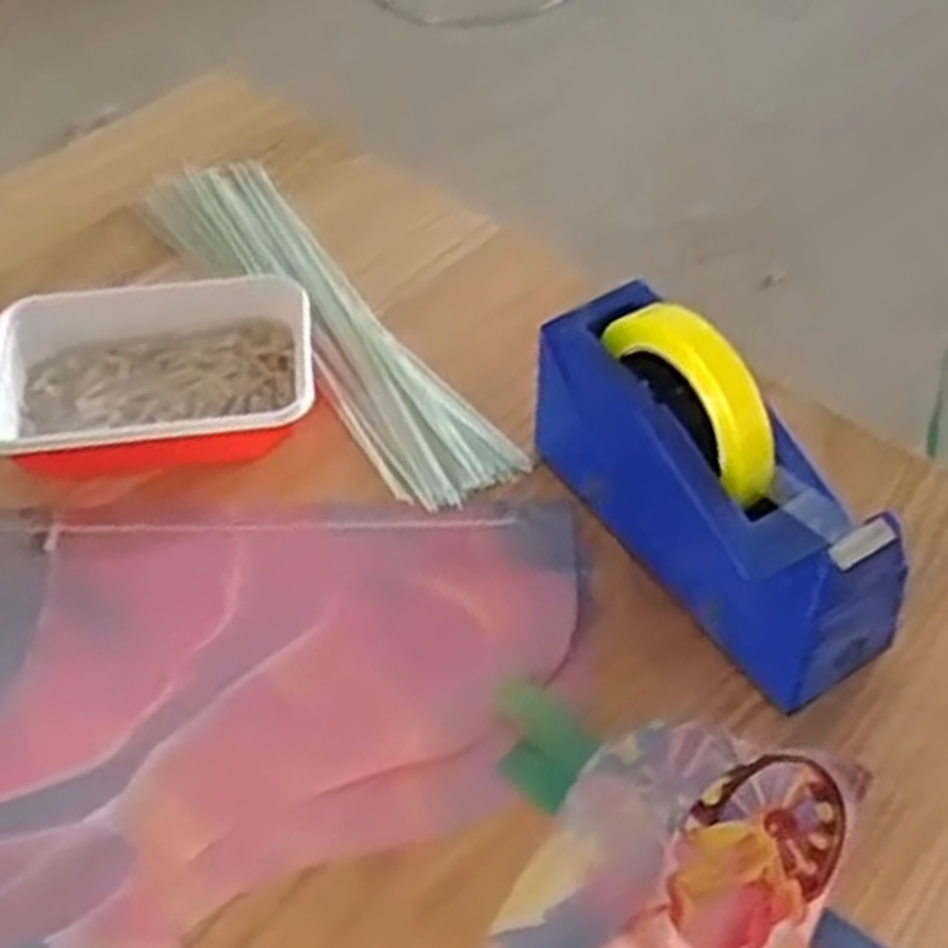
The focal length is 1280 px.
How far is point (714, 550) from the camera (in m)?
0.563
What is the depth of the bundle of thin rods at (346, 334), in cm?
74.7
